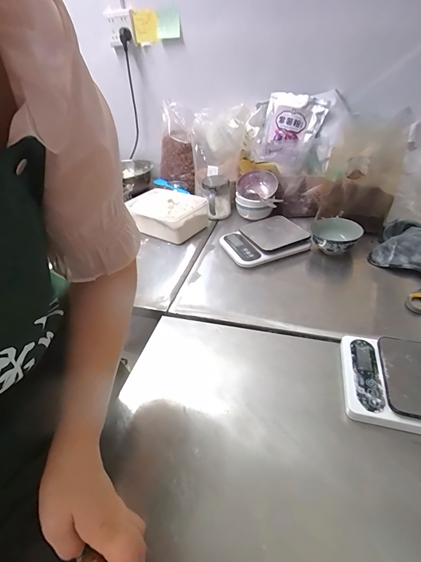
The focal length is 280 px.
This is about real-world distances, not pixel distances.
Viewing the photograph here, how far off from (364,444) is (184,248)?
0.56 meters

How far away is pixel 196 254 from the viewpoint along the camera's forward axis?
2.429 feet

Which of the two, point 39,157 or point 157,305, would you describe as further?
point 157,305

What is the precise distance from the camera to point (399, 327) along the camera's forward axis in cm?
48.3

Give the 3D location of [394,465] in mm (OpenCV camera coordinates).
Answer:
(218, 219, 334)

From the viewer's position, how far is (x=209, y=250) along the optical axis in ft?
2.42

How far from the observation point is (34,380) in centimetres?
28.9

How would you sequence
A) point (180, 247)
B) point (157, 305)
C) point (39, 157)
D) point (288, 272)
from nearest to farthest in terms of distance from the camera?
1. point (39, 157)
2. point (157, 305)
3. point (288, 272)
4. point (180, 247)

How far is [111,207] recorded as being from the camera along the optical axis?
0.886 feet

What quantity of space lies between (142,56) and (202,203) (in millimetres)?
604

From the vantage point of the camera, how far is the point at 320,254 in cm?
67.8

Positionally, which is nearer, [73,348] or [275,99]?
[73,348]

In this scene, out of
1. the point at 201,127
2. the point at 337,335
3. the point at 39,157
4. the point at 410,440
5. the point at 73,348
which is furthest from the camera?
the point at 201,127

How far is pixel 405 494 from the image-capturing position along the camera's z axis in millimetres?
311

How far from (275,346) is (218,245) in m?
0.35

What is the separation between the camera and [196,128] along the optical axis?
2.826ft

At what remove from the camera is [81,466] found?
10.67 inches

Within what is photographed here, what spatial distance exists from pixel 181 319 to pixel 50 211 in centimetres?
35.8

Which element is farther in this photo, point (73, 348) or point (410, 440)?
point (410, 440)

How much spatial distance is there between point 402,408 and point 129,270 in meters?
0.38

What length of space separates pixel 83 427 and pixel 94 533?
8.8 cm

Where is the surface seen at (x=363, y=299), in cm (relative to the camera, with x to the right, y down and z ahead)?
(30.1, 3.6, 55.5)

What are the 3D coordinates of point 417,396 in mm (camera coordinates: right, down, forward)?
(266, 147, 361)
